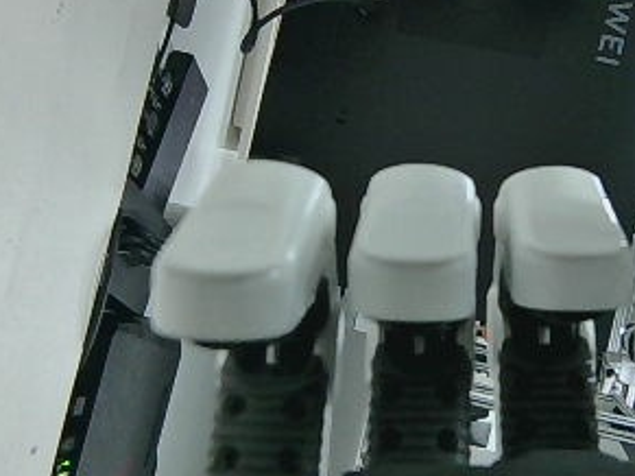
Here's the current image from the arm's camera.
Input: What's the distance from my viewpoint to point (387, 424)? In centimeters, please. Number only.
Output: 16
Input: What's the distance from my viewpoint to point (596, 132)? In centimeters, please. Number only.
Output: 76
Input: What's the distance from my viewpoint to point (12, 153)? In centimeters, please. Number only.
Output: 53
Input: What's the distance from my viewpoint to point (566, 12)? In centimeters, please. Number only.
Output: 77
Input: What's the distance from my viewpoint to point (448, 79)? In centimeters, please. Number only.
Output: 80
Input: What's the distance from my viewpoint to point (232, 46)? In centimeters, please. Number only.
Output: 107
